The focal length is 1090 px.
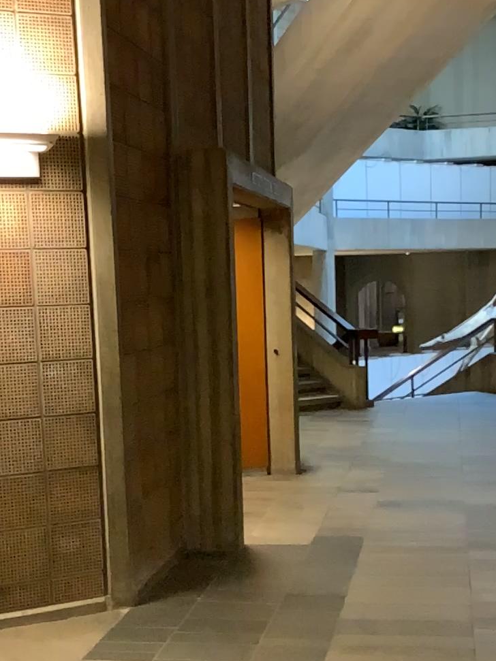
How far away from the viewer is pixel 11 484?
4881mm

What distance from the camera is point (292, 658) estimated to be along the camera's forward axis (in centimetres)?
432

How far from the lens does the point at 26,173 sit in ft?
16.0

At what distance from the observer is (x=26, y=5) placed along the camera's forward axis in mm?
4882
